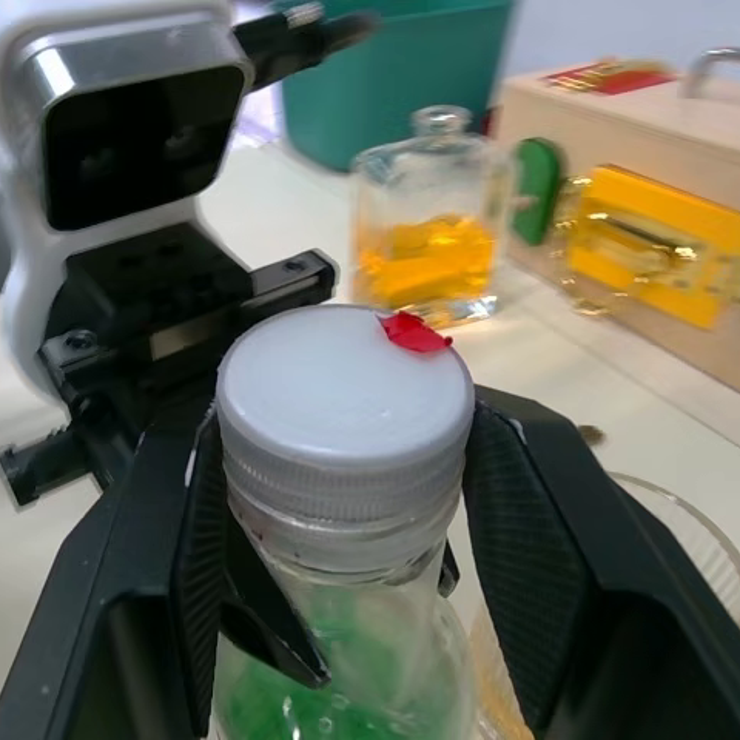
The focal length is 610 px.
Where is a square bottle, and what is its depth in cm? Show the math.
Position in the image: (429, 233)
Edge pixels: (352, 215), (507, 215)
Size in pixels = 507 − 352 = 155 px
True size ≈ 10.3 cm
Depth = focal length × true size ÷ size in pixels = 610 × 10.3 ÷ 155 = 40.5 cm
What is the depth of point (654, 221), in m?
0.37
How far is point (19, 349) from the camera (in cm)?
15.5
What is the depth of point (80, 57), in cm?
10.1
